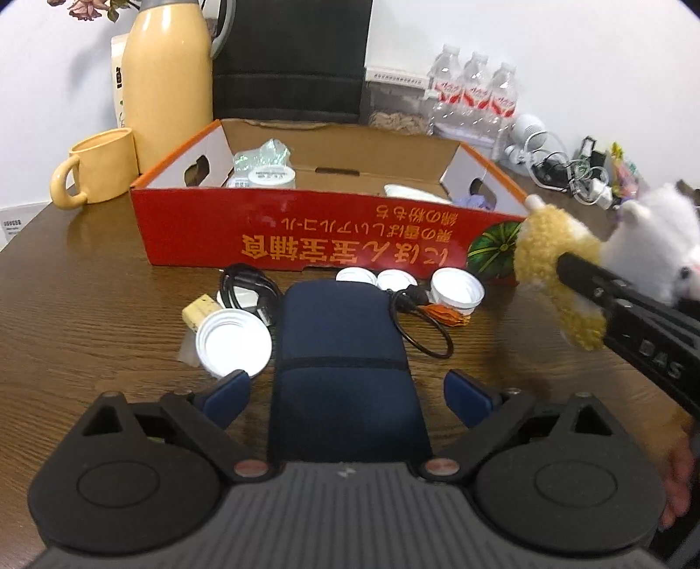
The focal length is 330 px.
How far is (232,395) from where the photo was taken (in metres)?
0.118

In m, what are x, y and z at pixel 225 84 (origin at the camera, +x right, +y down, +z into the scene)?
(-0.205, -0.350, 0.442)

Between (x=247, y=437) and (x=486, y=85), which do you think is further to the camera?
(x=486, y=85)

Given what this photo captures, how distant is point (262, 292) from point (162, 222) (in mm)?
96

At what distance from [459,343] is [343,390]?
10.4 cm

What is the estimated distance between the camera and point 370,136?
389 mm

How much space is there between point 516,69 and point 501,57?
0.045 m

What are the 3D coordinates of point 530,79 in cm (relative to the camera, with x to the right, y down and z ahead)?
(39.5, -46.0, 51.3)

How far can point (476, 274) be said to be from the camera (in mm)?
258

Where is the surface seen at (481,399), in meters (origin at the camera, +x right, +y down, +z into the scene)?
(0.047, 0.038, 0.105)

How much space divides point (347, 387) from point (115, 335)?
0.163m

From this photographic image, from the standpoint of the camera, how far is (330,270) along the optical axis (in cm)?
25.3

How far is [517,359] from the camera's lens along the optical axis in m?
0.207

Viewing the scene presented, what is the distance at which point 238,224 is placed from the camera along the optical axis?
216mm

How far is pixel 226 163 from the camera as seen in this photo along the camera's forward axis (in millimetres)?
375

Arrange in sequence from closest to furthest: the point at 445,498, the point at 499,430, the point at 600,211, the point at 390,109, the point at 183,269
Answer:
the point at 445,498
the point at 499,430
the point at 183,269
the point at 390,109
the point at 600,211

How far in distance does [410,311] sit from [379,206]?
0.247 feet

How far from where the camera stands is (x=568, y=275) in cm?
14.7

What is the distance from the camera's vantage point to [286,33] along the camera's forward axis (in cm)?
39.6

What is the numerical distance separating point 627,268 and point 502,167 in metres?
0.580

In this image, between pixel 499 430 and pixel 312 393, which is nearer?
pixel 499 430

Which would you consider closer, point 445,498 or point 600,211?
point 445,498

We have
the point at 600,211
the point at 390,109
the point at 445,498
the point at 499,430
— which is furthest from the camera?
the point at 600,211
